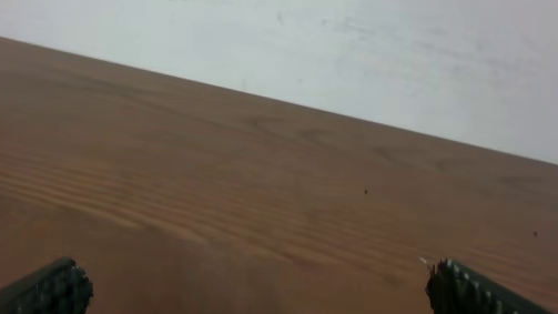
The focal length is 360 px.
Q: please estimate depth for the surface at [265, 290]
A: 28.9cm.
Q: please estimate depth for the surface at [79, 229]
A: 29.3cm.
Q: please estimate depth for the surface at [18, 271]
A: 24.9cm.
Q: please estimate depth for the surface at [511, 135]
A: 62.7cm.
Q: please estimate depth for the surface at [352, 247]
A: 35.4cm.
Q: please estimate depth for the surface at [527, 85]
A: 58.3cm.
